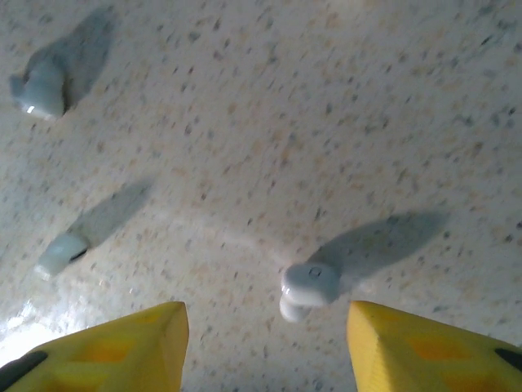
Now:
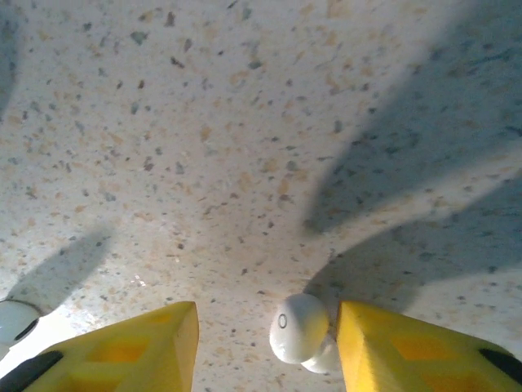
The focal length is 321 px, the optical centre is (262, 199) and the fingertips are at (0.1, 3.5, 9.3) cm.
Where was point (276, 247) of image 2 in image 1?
[276, 202]
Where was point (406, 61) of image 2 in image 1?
[380, 63]
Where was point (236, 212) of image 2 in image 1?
[248, 171]
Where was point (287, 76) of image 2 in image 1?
[294, 69]
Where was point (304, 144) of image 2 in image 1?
[303, 120]
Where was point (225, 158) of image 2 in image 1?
[244, 128]
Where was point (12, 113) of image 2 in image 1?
[99, 86]
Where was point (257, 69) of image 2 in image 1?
[273, 63]
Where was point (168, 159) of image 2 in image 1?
[203, 126]
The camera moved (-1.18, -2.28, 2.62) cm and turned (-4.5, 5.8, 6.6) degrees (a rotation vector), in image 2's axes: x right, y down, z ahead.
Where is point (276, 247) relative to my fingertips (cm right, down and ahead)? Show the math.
Same point in image 1: (276, 202)
Lens distortion: small
With the camera's turn undone = (276, 202) rotated by (4.5, -5.8, -6.6) degrees = (242, 177)
Parallax in y = 177 − 247 = -70 px
Pixels from centre = 177 − 199 = -22 px
Depth = (focal length × move down − pixels from centre × move ahead) / parallax = (321 × (-2.28) − (-22) × 2.62) / (-70) = (-731.88 − (-57.64)) / (-70) = -674.24 / (-70) = 9.6 cm
Right of the camera = (x − centre x) × depth / focal length = (276 − 262) × 9.6 / 321 = 0.4 cm
Down from the camera = (y − centre y) × depth / focal length = (247 − 199) × 9.6 / 321 = 1.4 cm
Offset = (right, down, depth) − fingertips = (0.4, 1.4, 9.6) − (0.1, 3.5, 9.3) = (0.3, -2.1, 0.3) cm
Between the fingers? maybe
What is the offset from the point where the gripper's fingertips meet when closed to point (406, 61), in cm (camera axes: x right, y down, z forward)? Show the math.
Same point in image 1: (380, 63)
Lens distortion: small
With the camera's turn undone = (380, 63) rotated by (4.5, -5.8, -6.6) degrees = (330, 26)
Parallax in x = 330 − 406 = -76 px
Pixels from centre = 330 − 262 = 68 px
Depth = (focal length × move right − pixels from centre × move ahead) / parallax = (321 × (-1.18) − 68 × 2.62) / (-76) = (-378.78 − 178.16) / (-76) = -556.94 / (-76) = 7.3 cm
Right of the camera = (x − centre x) × depth / focal length = (406 − 262) × 7.3 / 321 = 3.3 cm
Down from the camera = (y − centre y) × depth / focal length = (61 − 199) × 7.3 / 321 = -3.1 cm
Offset = (right, down, depth) − fingertips = (3.3, -3.1, 7.3) − (0.1, 3.5, 9.3) = (3.2, -6.6, -2.0) cm
Between the fingers? no
